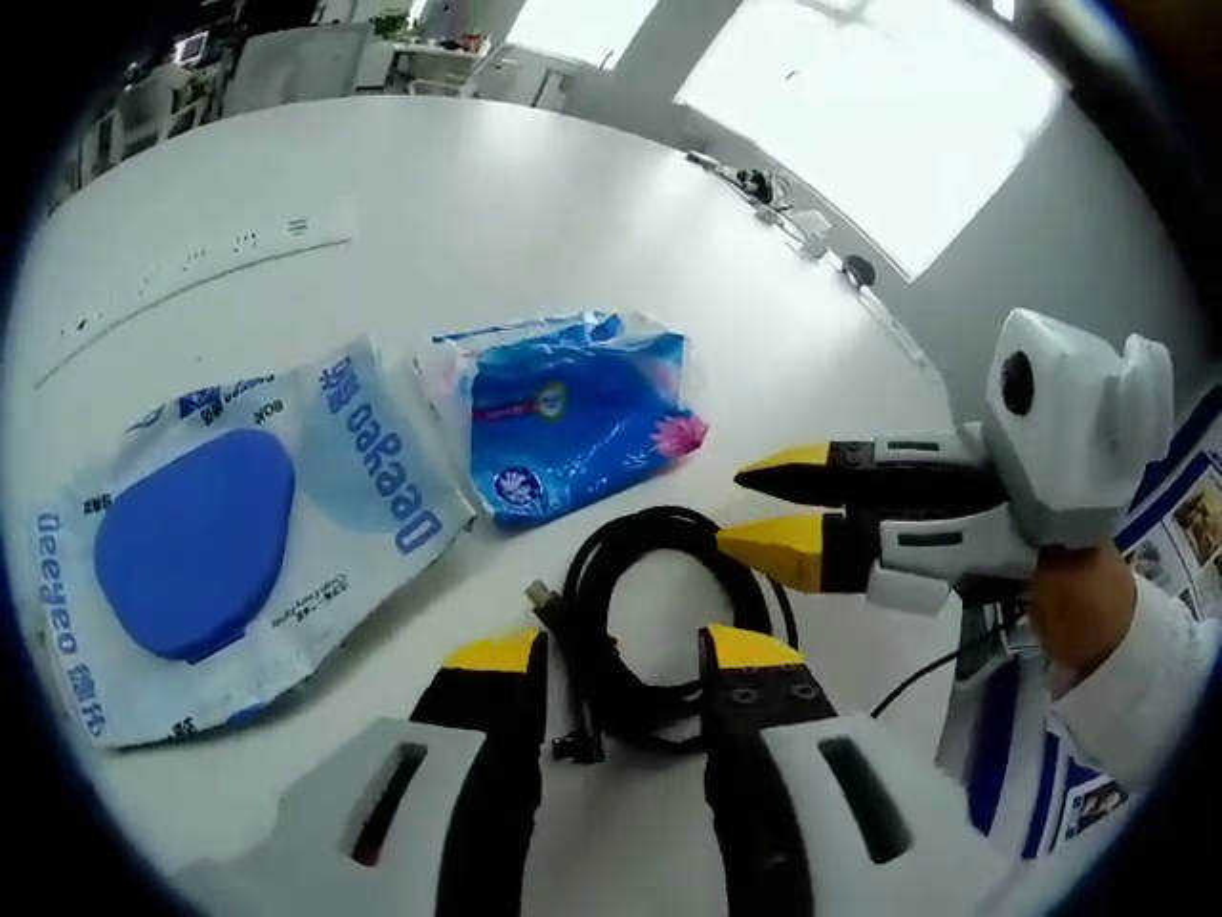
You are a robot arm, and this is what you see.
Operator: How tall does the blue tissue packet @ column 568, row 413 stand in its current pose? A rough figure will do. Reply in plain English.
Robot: The blue tissue packet @ column 568, row 413 stands 5 cm high.
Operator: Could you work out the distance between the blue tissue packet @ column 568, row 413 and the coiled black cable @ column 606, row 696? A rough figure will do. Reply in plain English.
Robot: The real-world distance between the blue tissue packet @ column 568, row 413 and the coiled black cable @ column 606, row 696 is approximately 12 cm.
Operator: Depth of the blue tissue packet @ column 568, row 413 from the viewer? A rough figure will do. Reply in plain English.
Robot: The camera sees the blue tissue packet @ column 568, row 413 at a depth of 18 cm.
